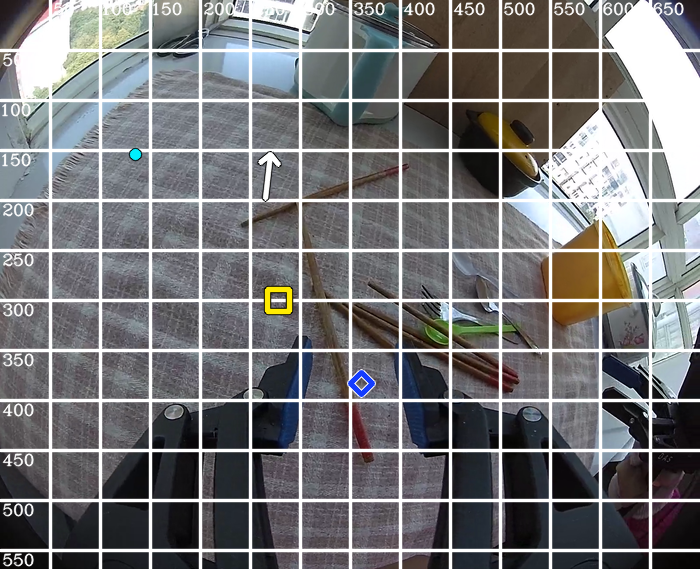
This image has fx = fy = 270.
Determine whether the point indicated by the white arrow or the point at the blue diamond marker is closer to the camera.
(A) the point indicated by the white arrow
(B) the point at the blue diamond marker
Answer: (B) the point at the blue diamond marker
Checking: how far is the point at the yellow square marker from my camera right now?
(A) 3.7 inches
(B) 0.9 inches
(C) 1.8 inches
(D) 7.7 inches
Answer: (D) 7.7 inches
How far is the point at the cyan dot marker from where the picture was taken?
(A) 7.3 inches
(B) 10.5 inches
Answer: (A) 7.3 inches
